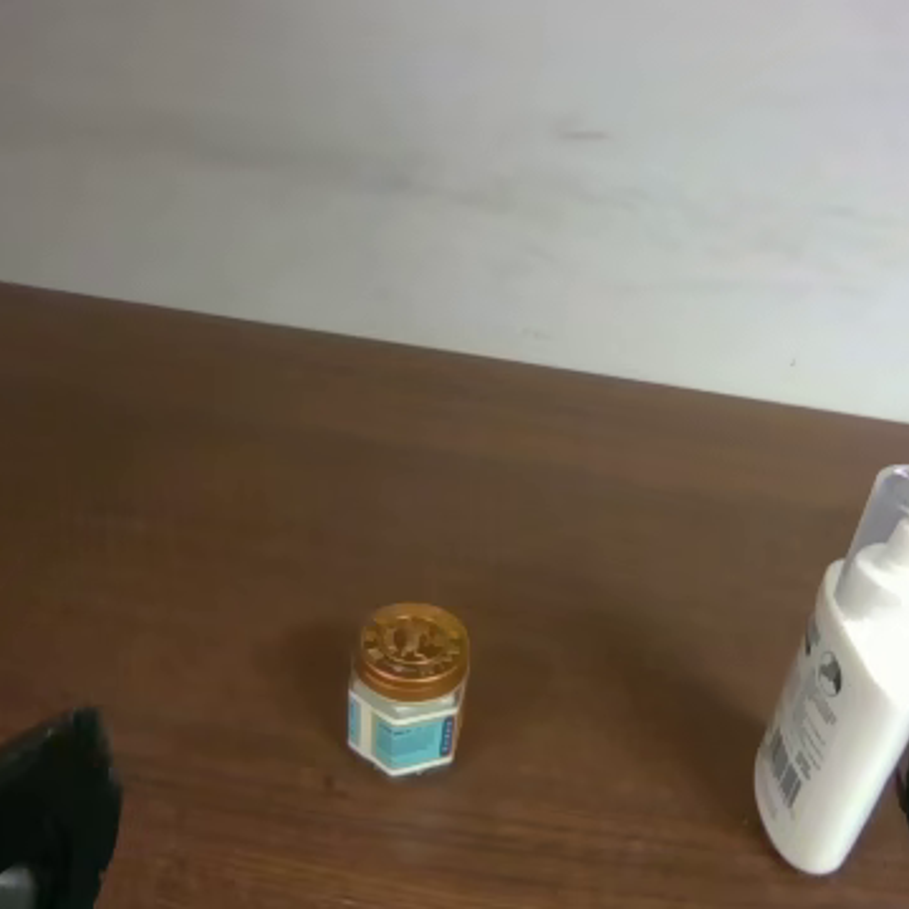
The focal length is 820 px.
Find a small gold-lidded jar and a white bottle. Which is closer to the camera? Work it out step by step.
Small gold-lidded jar: at (410, 693), depth ≈ 26.9 cm
White bottle: at (859, 670), depth ≈ 23.2 cm
Comparison: 23.2 < 26.9
Answer: white bottle
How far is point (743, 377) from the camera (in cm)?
62.9
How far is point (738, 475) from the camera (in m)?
0.522
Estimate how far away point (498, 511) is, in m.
0.454
